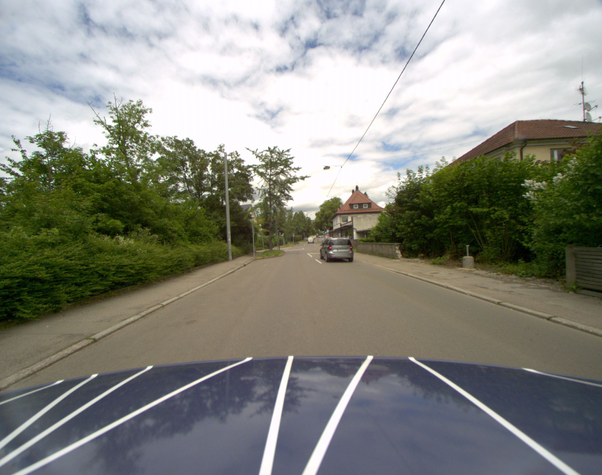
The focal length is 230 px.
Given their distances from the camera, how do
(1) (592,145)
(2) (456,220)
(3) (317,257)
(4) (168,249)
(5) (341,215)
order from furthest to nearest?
1. (5) (341,215)
2. (3) (317,257)
3. (2) (456,220)
4. (4) (168,249)
5. (1) (592,145)

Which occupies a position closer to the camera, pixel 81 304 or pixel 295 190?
pixel 81 304

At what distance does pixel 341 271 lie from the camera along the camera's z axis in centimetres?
1158

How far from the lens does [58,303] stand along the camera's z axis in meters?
4.99

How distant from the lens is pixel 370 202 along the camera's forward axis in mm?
50541

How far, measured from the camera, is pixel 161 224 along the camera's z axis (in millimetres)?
10776

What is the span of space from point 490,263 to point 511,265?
0.71 meters

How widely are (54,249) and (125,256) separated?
6.84 ft

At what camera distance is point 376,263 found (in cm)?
1427

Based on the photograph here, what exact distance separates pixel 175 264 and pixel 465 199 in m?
14.2

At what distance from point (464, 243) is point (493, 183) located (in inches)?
125

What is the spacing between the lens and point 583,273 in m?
5.49

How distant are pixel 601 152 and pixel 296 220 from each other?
60731mm

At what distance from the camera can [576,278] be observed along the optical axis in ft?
18.7

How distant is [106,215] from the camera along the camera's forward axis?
11280 millimetres

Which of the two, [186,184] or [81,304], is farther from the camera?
[186,184]

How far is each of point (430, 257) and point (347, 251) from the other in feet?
18.8

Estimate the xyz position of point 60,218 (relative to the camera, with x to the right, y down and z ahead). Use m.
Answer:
(-7.21, -0.56, 6.75)

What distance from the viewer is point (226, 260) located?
19257 mm

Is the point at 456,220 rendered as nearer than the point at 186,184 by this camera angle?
Yes

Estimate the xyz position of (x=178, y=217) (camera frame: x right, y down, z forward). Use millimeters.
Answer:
(-8030, -1292, 15027)

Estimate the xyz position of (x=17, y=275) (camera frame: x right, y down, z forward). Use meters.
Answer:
(-5.64, 0.75, 4.43)

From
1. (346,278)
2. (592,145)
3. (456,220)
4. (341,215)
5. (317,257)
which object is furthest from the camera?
(341,215)
